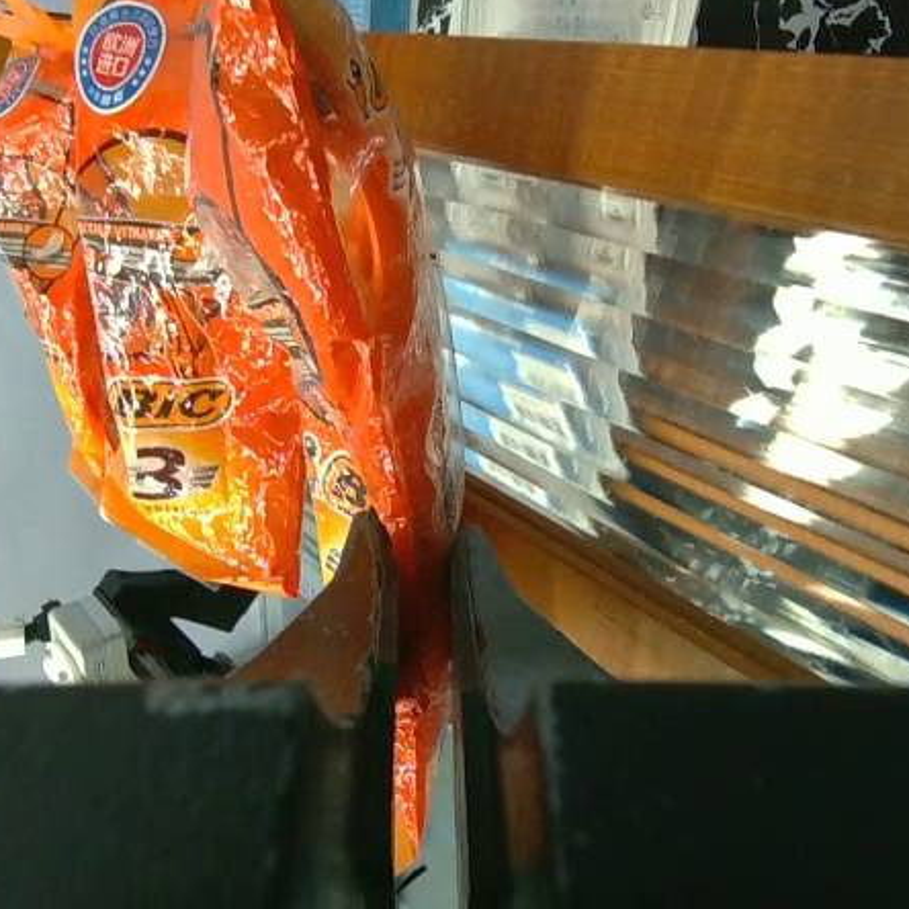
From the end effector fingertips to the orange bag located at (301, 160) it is 7.4 cm.
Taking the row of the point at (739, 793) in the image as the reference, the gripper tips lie above it.
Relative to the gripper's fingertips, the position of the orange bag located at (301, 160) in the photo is higher.
